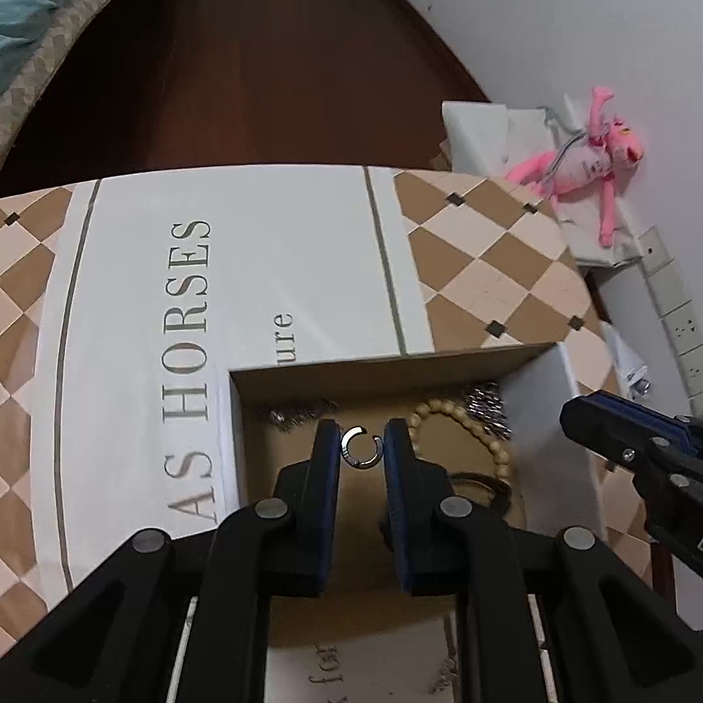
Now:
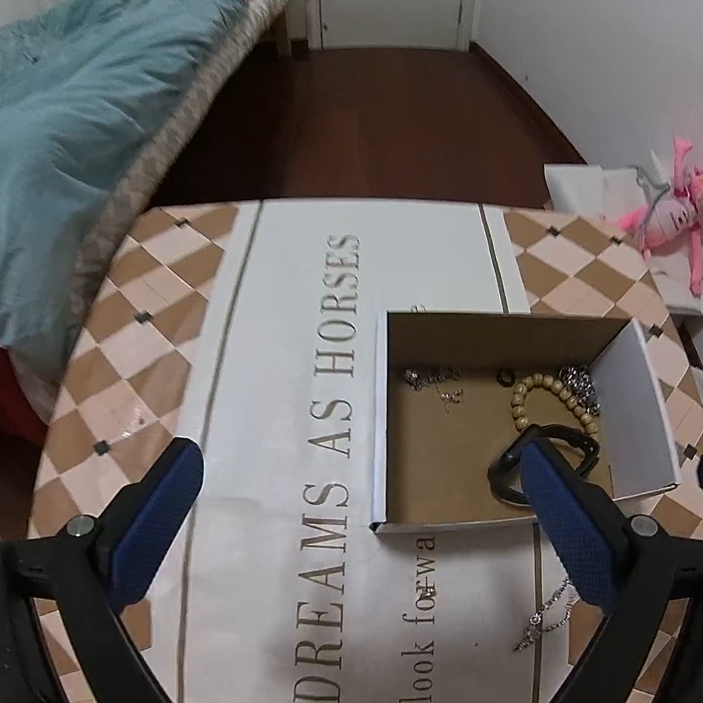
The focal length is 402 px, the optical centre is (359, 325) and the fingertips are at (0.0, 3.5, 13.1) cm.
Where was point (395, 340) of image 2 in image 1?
[245, 390]
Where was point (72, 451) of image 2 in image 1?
out of view
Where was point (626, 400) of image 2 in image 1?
[544, 433]
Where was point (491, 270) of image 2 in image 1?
[377, 255]
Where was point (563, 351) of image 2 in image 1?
[466, 374]
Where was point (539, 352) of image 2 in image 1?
[435, 377]
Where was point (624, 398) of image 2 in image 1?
[542, 430]
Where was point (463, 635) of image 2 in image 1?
[376, 686]
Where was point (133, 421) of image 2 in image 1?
out of view
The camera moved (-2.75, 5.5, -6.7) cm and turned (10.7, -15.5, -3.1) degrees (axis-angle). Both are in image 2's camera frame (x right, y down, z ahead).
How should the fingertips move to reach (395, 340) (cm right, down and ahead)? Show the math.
Same point in image 1: (245, 390)
Lens distortion: small
Without the rotation = (245, 390) rotated by (-10.7, 15.5, 3.1) degrees = (349, 463)
Disparity in y = 463 - 340 = 123 px
Pixels from centre = 463 - 325 = 138 px
Depth = (focal length * move down - pixels from centre * move ahead) / disparity = (402 * 5.5 - 138 * (-6.7)) / 123 = (2211 - (-924.6)) / 123 = 3135.6 / 123 = 25.5 cm
Right of the camera = (x - centre x) * depth / focal length = (395 - 359) * 25.5 / 402 = 2.3 cm
Down from the camera = (y - centre y) * depth / focal length = (340 - 325) * 25.5 / 402 = 1.0 cm
From the fingertips = (right, down, depth) - fingertips = (2.3, 1.0, 25.5) - (0.0, 3.5, 13.1) = (2.3, -2.5, 12.4) cm
If I closed now, would that point be between the fingertips? no
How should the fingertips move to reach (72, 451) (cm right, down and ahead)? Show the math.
Same point in image 1: out of view, so can't triangulate
Estimated depth ~ 24.1 cm
Right of the camera ~ -22.1 cm
Down from the camera ~ 9.7 cm
From the fingertips = (right, down, depth) - fingertips = (-22.1, 9.7, 24.1) - (0.0, 3.5, 13.1) = (-22.1, 6.2, 11.0) cm
If I closed now, would that point be between the fingertips? no
